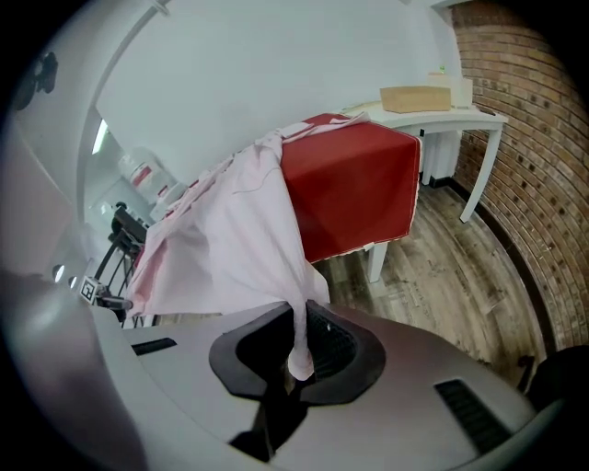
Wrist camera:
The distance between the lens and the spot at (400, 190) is 9.9 in.
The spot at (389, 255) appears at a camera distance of 31.7 in.
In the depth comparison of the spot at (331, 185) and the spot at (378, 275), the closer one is the spot at (331, 185).
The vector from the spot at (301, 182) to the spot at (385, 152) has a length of 6.3 in.
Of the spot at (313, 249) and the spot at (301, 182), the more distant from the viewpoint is the spot at (313, 249).
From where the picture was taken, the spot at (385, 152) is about 7.9 in away.
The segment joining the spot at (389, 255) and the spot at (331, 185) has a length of 31.2 in.
